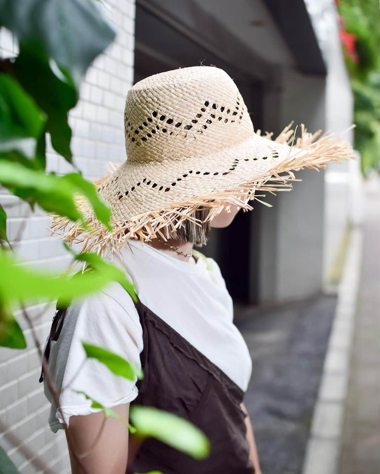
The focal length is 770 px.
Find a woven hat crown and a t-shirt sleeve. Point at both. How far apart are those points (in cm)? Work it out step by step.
Woven hat crown: at (184, 115), depth ≈ 115.5 cm
T-shirt sleeve: at (84, 371), depth ≈ 104.9 cm
Gap across the image ≈ 39.1 cm
Depth gap = 115.5 − 104.9 = 10.6 cm
Straight-line distance = √(gap across the image² + depth gap²) = √(39.1² + 10.6²) = 40.5 cm
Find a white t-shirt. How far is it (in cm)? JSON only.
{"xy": [124, 330], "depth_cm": 107.6}
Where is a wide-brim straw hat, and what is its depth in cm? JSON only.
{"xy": [191, 158], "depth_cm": 118.6}
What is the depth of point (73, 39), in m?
0.68
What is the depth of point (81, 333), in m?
1.07
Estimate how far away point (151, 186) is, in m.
1.17
